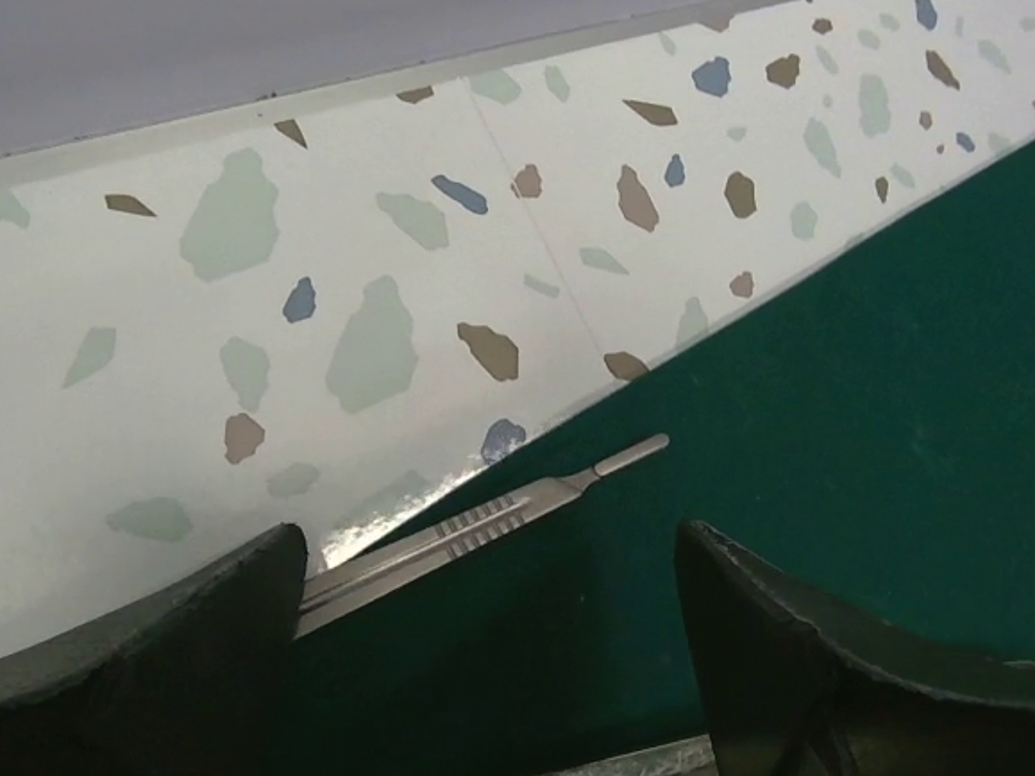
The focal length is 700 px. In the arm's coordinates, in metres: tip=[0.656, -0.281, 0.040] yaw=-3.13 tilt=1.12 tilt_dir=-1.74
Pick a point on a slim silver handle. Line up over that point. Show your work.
Slim silver handle: at (481, 515)
Where the gripper would land: (465, 538)
Gap right in the image: about 0.003 m
Gap up in the image: about 0.006 m
Image right, in the arm's axes = (cos(yaw), sin(yaw)) = (cos(-3.13), sin(-3.13)) = (-1.000, -0.012)
Image up, in the arm's axes = (-sin(yaw), cos(yaw)) = (0.012, -1.000)
Move = gap right * image right + gap up * image up = 0.003 * (-1.000, -0.012) + 0.006 * (0.012, -1.000) = (-0.003, -0.006) m
Target = tip + move = (0.656, -0.281) + (-0.003, -0.006) = (0.653, -0.287) m
Length of the move = sqrt((-0.003)^2 + (-0.006)^2) = 0.007 m
Lined up before the move (within 0.02 m)? 0.007 < 0.02, so yes
